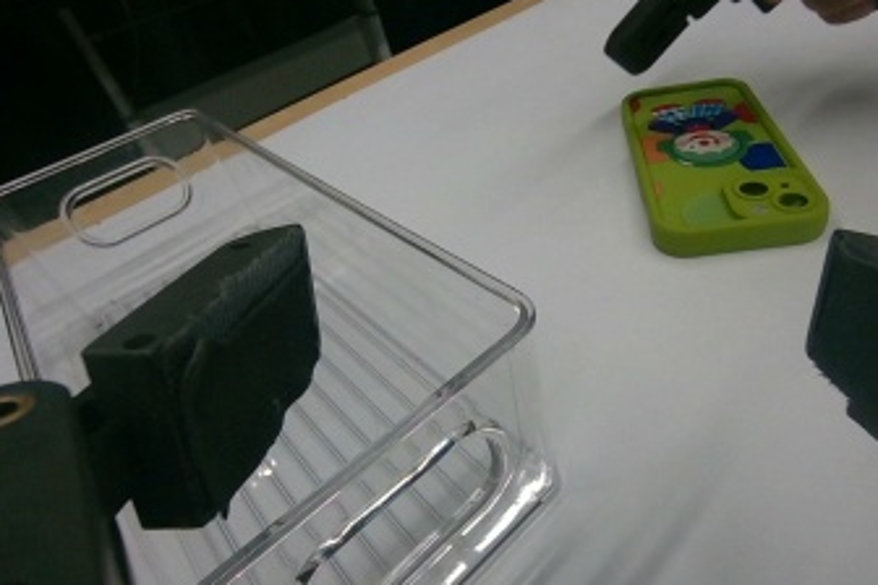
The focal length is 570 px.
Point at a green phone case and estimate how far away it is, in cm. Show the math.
Location: (732, 191)
Opposite edges: (639, 178), (794, 156)
Apparent span = √((794 - 639)² + (178 - 156)²) = 157 px
Real span ≈ 7.6 cm
Depth = focal length · real span / apparent span = 570 · 7.6 / 157 = 27.6 cm
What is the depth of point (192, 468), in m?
0.07
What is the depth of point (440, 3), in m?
2.38
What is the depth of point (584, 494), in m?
0.17
